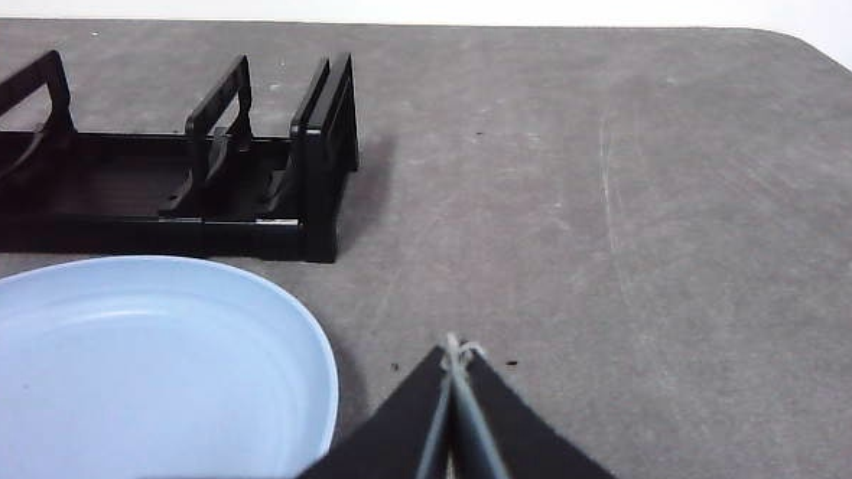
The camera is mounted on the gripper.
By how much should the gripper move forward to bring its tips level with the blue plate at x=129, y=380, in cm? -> The blue plate at x=129, y=380: 12.2 centimeters.
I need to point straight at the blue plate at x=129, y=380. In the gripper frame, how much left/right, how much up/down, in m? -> In the end effector's frame, pointing the fingers straight at the blue plate at x=129, y=380 calls for a shift of 0.140 meters to the left and 0.086 meters down.
